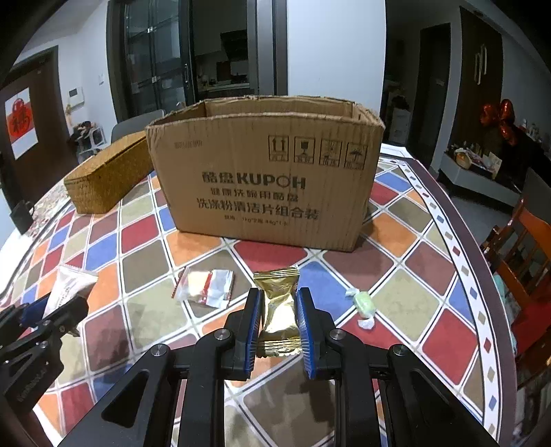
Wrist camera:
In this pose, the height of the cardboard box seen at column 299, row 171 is 150mm.
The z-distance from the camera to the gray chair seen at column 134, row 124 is 722mm.
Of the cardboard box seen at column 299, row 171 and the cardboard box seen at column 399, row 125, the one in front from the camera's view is the cardboard box seen at column 299, row 171.
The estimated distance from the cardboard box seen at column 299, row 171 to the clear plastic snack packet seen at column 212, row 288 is 137mm.
